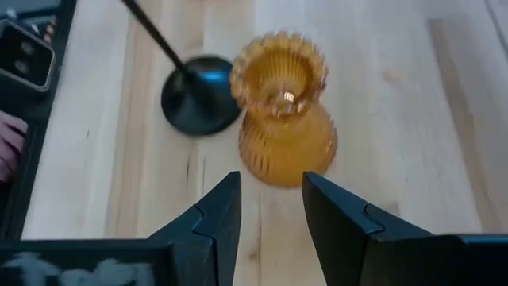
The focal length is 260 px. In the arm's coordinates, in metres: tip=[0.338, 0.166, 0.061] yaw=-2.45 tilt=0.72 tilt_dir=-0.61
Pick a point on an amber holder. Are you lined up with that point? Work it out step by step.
Amber holder: at (286, 112)
Where the gripper would land if lowered straight down: (292, 202)
Gap right in the picture ≈ 0.005 m (as if seen from straight overhead; perspective puts the point's pixel left of the landing spot)
Gap up in the picture ≈ 0.027 m
Picture right, in the arm's axes = (cos(yaw), sin(yaw)) = (cos(-2.45), sin(-2.45)) = (-0.770, -0.638)
Picture up, in the arm's axes = (-sin(yaw), cos(yaw)) = (0.638, -0.770)
Move = gap right × picture right + gap up × picture up = 0.005 × (-0.770, -0.638) + 0.027 × (0.638, -0.770) = (0.013, -0.024) m
Target = tip + move = (0.338, 0.166) + (0.013, -0.024) = (0.351, 0.142) m
Distance to move = √(0.013² + (-0.024)²) = 0.027 m
Lined up (within 0.02 m)? 0.027 ≥ 0.02, so no
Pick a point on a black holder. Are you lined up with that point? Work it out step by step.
Black holder: at (199, 104)
Where the gripper would land if lowered straight down: (292, 202)
Gap right in the picture ≈ -0.063 m
Gap up in the picture ≈ 0.070 m
Picture right, in the arm's axes = (cos(yaw), sin(yaw)) = (cos(-2.45), sin(-2.45)) = (-0.770, -0.638)
Picture up, in the arm's axes = (-sin(yaw), cos(yaw)) = (0.638, -0.770)
Move = gap right × picture right + gap up × picture up = -0.063 × (-0.770, -0.638) + 0.070 × (0.638, -0.770) = (0.093, -0.014) m
Target = tip + move = (0.338, 0.166) + (0.093, -0.014) = (0.431, 0.152) m
Distance to move = √(0.093² + (-0.014)²) = 0.094 m
Lined up (within 0.02 m)? 0.094 ≥ 0.02, so no
